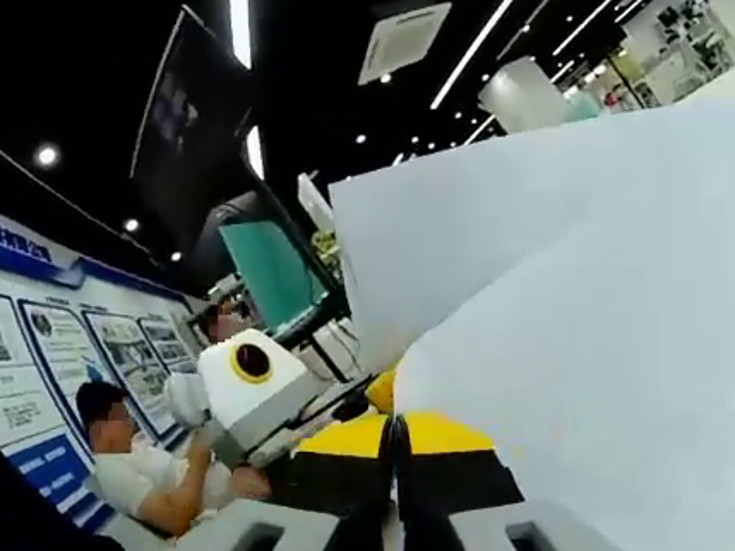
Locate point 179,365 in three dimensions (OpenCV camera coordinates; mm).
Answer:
(-1998, 969, 3373)

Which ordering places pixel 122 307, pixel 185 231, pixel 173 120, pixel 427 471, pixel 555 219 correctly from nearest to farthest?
pixel 427 471, pixel 555 219, pixel 173 120, pixel 185 231, pixel 122 307

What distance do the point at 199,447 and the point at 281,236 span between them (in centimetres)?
83.9

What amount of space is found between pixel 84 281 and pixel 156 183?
2257 millimetres

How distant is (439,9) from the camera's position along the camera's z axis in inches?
103.96

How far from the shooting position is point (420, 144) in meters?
5.318

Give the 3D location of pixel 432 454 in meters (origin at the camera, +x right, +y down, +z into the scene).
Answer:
(0.016, 0.046, 0.084)

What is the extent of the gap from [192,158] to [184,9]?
371 millimetres

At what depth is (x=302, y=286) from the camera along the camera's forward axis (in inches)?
34.97

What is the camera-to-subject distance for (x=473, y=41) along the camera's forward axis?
3907 millimetres

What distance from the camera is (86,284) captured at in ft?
7.599

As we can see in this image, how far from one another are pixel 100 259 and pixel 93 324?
1.076 metres

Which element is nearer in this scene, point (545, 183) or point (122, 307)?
point (545, 183)

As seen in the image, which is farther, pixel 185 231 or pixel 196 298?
pixel 196 298

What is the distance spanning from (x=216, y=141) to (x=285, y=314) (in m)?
0.416

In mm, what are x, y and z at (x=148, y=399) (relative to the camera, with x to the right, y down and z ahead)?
(-1682, 966, 2276)

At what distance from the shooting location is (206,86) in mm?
650

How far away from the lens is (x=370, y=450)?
8.4 cm

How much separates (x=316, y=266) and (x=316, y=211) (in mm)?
2970

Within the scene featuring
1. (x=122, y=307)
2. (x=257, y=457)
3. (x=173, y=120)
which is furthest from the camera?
(x=122, y=307)

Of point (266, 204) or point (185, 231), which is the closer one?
point (266, 204)

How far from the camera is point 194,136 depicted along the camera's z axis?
739mm

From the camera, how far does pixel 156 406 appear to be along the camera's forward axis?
233.6 cm
